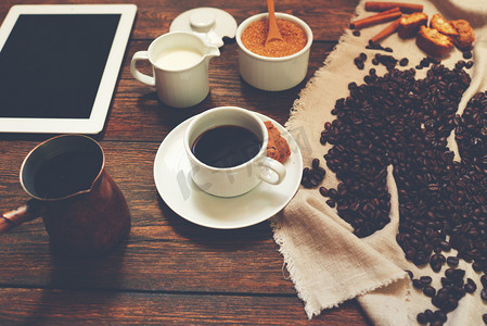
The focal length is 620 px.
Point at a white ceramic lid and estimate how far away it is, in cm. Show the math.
Position in the image: (206, 24)
Edges: (174, 20), (235, 28)
Size in pixels = √((235 - 174)² + (28 - 20)²) = 62 px
Physical size ≈ 8.2 cm
Depth = focal length · physical size / size in pixels = 620 · 8.2 / 62 = 82.0 cm
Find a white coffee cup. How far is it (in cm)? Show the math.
Position in the image: (234, 173)
Edges: (196, 115), (257, 184)
Size in pixels = √((257 - 196)² + (184 - 115)²) = 92 px
Physical size ≈ 9.2 cm
Depth = focal length · physical size / size in pixels = 620 · 9.2 / 92 = 62.0 cm
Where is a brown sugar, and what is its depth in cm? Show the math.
Position in the image: (274, 46)
Edges: (242, 38), (307, 39)
Size in pixels = √((307 - 242)² + (39 - 38)²) = 65 px
Physical size ≈ 7.8 cm
Depth = focal length · physical size / size in pixels = 620 · 7.8 / 65 = 74.4 cm
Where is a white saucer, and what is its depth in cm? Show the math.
Position in the image: (218, 205)
Edges: (154, 179), (293, 195)
Size in pixels = √((293 - 154)² + (195 - 179)²) = 140 px
Physical size ≈ 14.4 cm
Depth = focal length · physical size / size in pixels = 620 · 14.4 / 140 = 63.8 cm
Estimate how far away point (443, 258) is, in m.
0.62
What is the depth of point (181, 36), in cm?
72.9
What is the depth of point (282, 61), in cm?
71.7
